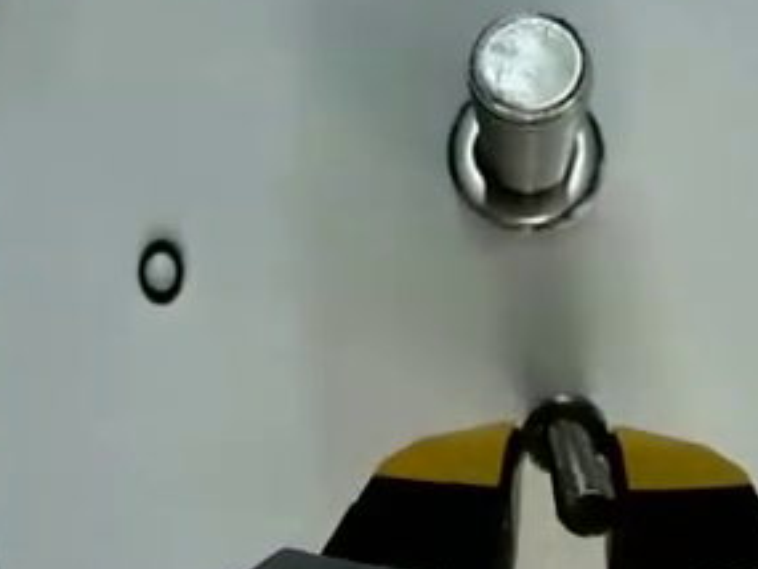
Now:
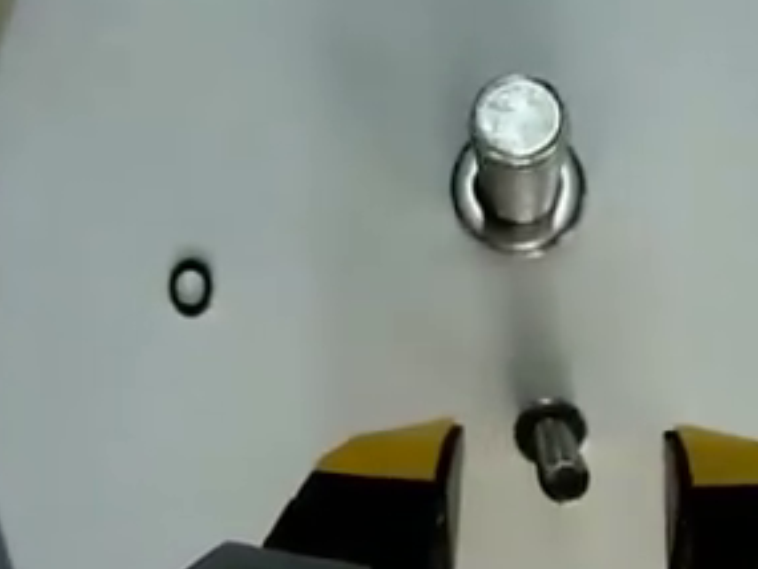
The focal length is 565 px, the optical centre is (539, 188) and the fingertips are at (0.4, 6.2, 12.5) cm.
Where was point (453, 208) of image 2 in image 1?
[451, 179]
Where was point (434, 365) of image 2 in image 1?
[433, 358]
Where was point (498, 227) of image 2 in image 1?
[503, 199]
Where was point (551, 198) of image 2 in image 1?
[566, 164]
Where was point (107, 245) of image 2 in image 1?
[82, 226]
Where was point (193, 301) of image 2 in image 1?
[164, 287]
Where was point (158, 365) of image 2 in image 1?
[131, 358]
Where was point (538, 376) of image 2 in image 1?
[552, 369]
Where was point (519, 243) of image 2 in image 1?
[528, 217]
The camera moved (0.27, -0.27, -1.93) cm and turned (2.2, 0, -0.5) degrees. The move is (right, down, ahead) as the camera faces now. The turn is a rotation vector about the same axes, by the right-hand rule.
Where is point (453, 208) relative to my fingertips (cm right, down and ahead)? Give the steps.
In image 1: (451, 179)
Lens distortion: small
Corrected for the turn = (451, 179) rotated by (-2.2, 0, 0.5) degrees = (451, 200)
Parallax in y = 200 - 208 = -8 px, too small to triangulate
Estimated depth ≈ 15.7 cm
Right of the camera = (x - centre x) * depth / focal length = (453 - 539) * 15.7 / 565 = -2.4 cm
Down from the camera = (y - centre y) * depth / focal length = (208 - 188) * 15.7 / 565 = 0.6 cm
From the fingertips = (right, down, depth) - fingertips = (-2.4, 0.6, 15.7) - (0.4, 6.2, 12.5) = (-2.8, -5.6, 3.2) cm
Is that point where the fingertips would close? no
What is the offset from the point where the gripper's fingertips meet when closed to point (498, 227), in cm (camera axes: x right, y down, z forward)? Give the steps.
In image 1: (503, 199)
Lens distortion: small
Corrected for the turn = (503, 199) rotated by (-2.2, 0, 0.5) degrees = (503, 220)
Parallax in y = 220 - 227 = -7 px, too small to triangulate
Estimated depth ≈ 14.9 cm
Right of the camera = (x - centre x) * depth / focal length = (498 - 539) * 14.9 / 565 = -1.1 cm
Down from the camera = (y - centre y) * depth / focal length = (227 - 188) * 14.9 / 565 = 1.0 cm
From the fingertips = (right, down, depth) - fingertips = (-1.1, 1.0, 14.9) - (0.4, 6.2, 12.5) = (-1.5, -5.2, 2.4) cm
Is that point where the fingertips would close? no
